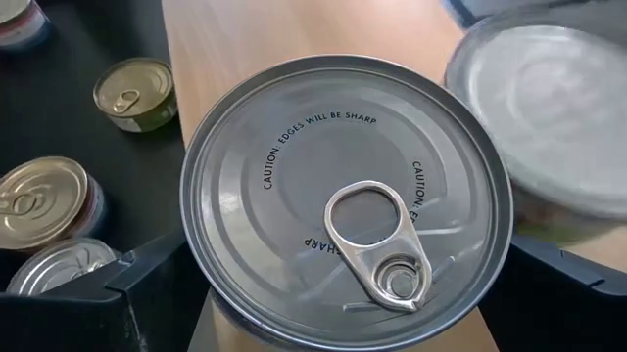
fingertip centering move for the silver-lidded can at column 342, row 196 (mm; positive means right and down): (-2, -20)
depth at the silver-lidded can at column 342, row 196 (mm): 87
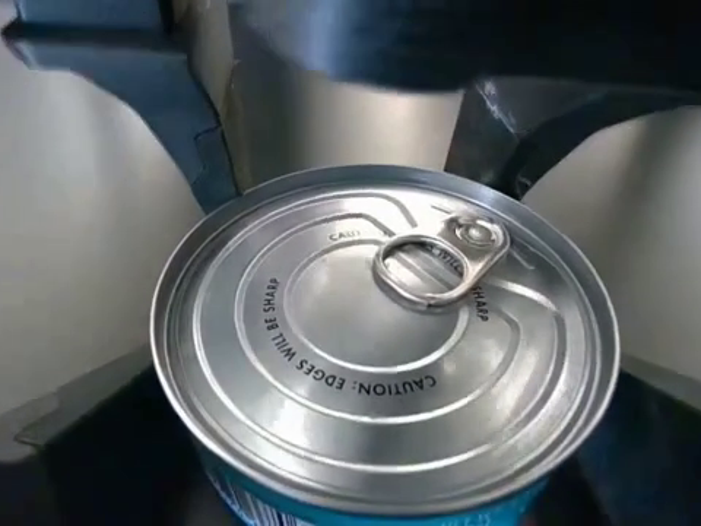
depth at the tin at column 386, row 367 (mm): 85
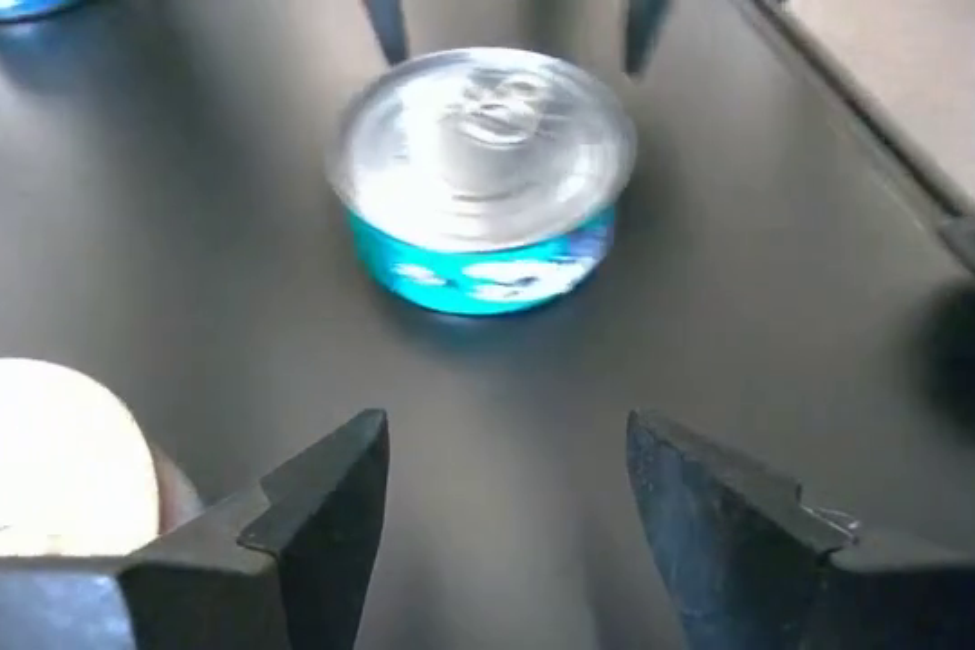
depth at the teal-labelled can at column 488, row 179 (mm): 154
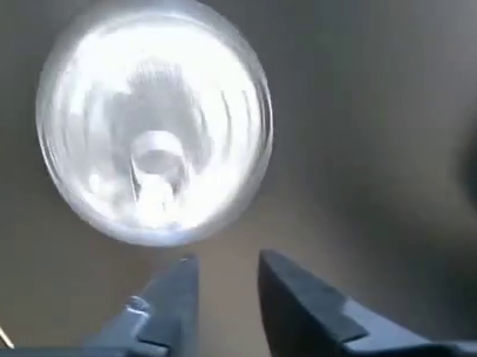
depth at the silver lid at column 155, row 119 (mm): 178
